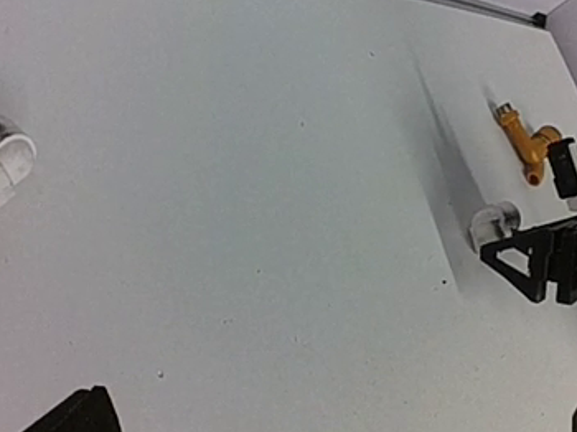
> Check whether the distance from the camera to the spot at (96, 226) is below 15 cm. (yes/no)
No
> Check whether the distance from the camera to the yellow-gold faucet at pixel (523, 139) is below 30 cm. (yes/no)
No
> Check whether the distance from the camera to the spot at (122, 230) is below 80 cm. (yes/no)
Yes
